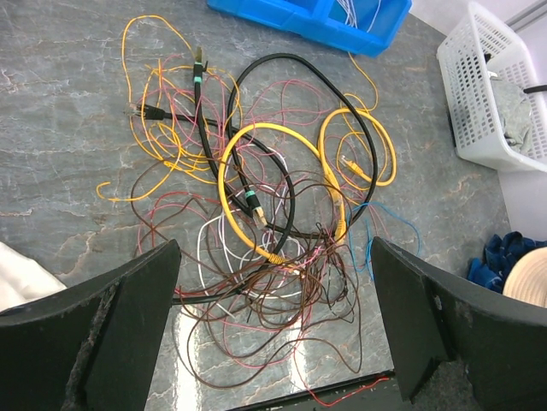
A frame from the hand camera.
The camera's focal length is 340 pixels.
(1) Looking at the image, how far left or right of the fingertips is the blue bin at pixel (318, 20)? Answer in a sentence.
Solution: The lateral move that lines the hand up with the blue bin at pixel (318, 20) is 5.9 centimetres to the right.
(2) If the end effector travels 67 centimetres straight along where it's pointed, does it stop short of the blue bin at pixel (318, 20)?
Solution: No
